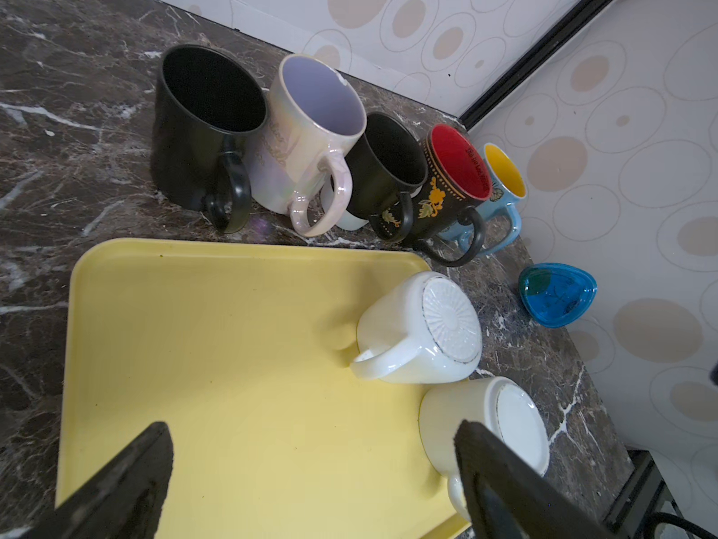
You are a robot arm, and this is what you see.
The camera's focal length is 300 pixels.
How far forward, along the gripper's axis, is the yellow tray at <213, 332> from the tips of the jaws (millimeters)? 139 millimeters
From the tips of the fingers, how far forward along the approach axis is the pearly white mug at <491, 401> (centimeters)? 12.4 centimeters
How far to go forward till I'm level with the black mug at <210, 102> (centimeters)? 24.0 centimeters
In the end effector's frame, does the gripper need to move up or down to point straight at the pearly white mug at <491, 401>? down
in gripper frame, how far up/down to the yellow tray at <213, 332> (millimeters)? down 65 millimeters
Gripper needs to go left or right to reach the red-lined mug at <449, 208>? right
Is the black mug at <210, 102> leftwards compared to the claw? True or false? true
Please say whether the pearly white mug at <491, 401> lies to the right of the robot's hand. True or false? true
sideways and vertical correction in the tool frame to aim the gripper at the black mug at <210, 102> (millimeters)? left 90 millimeters, up 93 millimeters
